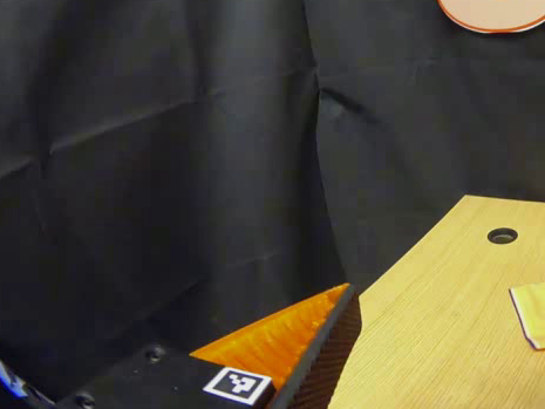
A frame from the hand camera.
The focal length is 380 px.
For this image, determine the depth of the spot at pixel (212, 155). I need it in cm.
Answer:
73.8
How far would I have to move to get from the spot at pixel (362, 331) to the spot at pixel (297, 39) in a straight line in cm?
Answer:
66.4
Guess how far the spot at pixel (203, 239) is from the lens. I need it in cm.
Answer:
75.8
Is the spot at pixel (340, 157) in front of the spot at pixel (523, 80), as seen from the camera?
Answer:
nope
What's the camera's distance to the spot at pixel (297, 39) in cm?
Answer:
75.7
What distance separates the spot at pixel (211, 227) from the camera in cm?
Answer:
76.2
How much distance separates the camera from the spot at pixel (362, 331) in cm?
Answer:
45.5
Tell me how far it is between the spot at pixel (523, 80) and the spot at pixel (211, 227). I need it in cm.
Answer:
67.4
